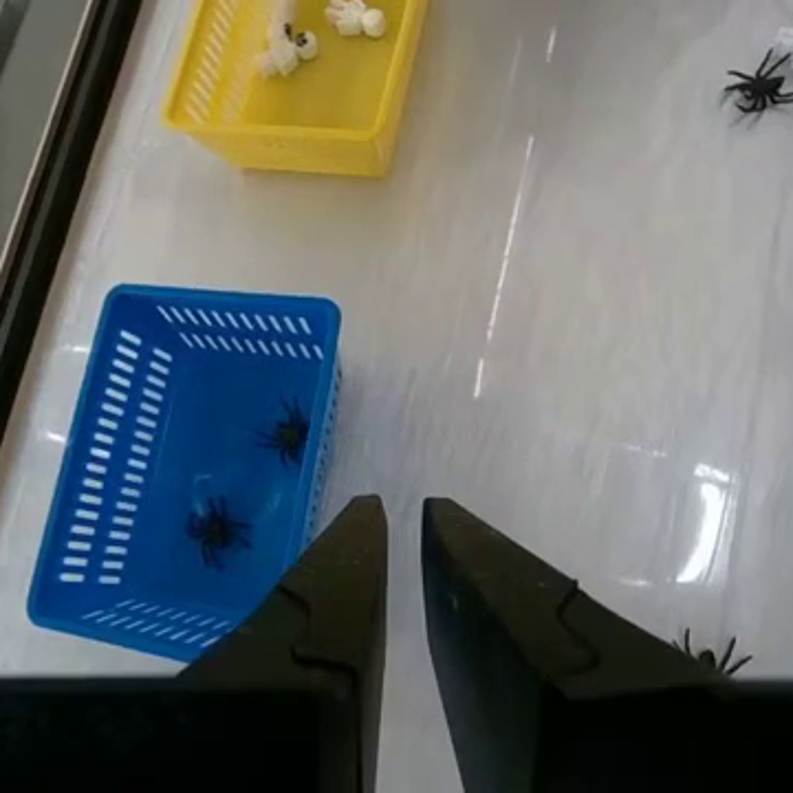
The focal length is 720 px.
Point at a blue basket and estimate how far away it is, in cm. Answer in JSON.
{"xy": [208, 360], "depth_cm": 36.5}
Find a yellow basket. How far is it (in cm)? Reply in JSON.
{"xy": [340, 135], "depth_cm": 32.2}
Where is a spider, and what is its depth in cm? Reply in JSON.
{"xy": [212, 527], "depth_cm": 34.4}
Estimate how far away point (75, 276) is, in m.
0.408
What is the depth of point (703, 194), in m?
0.324
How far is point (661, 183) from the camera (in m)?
0.331
